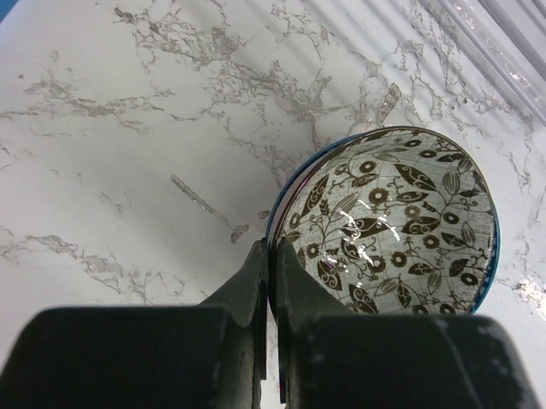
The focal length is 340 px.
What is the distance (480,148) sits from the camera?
0.705ft

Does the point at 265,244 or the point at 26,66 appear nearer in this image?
the point at 265,244

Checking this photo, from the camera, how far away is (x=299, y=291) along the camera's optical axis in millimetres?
88

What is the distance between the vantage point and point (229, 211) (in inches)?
8.66

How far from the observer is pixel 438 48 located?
0.207 m

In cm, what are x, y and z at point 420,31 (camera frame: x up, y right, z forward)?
(10.8, 8.8, 20.5)

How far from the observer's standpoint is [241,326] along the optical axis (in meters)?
0.044

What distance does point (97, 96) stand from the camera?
0.688 ft

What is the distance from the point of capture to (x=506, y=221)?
222mm

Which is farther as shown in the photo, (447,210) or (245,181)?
(245,181)

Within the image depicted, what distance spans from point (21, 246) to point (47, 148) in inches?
2.72

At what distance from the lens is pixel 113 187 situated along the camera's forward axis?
0.218 meters

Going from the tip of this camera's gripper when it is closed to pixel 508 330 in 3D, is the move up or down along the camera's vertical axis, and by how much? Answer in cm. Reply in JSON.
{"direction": "down", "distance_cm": 6.9}

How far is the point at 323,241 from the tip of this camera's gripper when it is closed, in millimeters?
53

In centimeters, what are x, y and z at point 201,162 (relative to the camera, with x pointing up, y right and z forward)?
(2.8, -4.9, 21.6)

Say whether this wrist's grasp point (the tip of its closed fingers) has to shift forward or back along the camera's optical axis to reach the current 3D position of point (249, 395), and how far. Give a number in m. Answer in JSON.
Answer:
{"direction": "back", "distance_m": 0.082}

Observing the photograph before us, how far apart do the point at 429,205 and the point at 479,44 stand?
0.112 meters

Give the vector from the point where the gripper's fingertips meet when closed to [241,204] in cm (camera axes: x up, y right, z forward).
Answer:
(2.0, -2.2, 7.0)

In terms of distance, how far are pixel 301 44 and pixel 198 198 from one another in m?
0.117

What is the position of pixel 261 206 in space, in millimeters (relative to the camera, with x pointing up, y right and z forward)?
(-1, -11, 219)

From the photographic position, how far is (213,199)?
0.718ft

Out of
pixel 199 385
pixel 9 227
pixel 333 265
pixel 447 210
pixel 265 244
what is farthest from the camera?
pixel 9 227

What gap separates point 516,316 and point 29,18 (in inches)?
14.72

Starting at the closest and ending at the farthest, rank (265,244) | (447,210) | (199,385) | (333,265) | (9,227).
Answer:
(199,385), (265,244), (447,210), (333,265), (9,227)

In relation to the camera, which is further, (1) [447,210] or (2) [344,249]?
(2) [344,249]

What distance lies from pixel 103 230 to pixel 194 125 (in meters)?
0.093

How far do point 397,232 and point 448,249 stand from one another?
28mm
